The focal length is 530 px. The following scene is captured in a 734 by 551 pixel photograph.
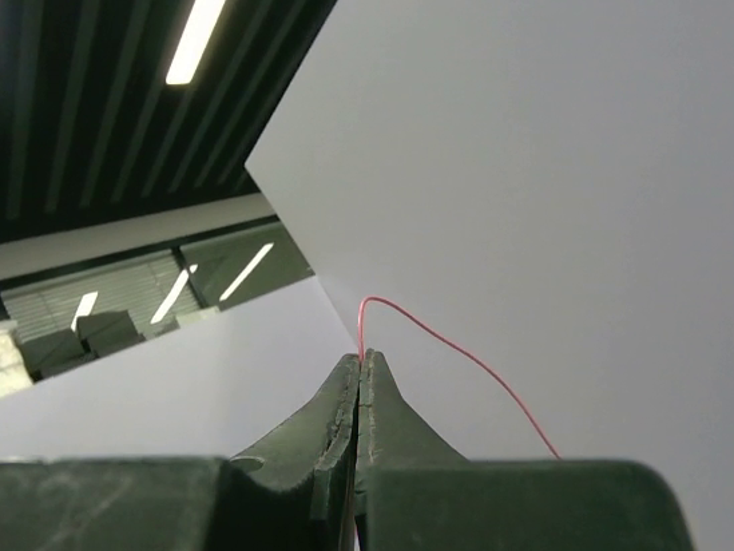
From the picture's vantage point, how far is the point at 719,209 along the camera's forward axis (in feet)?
1.651

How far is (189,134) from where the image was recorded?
7.626 ft

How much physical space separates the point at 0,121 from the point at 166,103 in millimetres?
558

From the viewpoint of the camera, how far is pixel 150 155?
231.7 centimetres

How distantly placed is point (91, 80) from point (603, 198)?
1880 mm

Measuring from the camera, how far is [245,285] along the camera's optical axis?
10.241 feet

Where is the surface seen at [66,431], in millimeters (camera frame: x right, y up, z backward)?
(-407, -211, -711)

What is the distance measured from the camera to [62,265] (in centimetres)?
233.5

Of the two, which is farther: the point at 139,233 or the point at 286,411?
the point at 139,233

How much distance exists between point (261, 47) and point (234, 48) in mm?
118

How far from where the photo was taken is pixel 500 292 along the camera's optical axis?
714 mm

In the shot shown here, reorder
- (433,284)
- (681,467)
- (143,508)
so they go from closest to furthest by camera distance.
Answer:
1. (143,508)
2. (681,467)
3. (433,284)

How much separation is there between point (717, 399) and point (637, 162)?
27.7 cm

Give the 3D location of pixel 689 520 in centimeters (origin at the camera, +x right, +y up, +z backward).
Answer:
(39.7, -30.2, -62.0)

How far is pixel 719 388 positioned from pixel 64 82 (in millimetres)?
2056

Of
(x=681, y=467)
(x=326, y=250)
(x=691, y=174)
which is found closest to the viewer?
(x=691, y=174)

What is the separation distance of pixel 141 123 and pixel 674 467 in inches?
84.16

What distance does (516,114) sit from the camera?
0.615 metres

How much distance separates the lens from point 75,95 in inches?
74.26

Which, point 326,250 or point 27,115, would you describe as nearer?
point 326,250

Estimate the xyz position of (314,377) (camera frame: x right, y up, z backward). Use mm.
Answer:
(-91, -180, -928)

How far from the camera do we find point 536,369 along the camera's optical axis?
71.6 cm

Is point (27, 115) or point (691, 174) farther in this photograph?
point (27, 115)
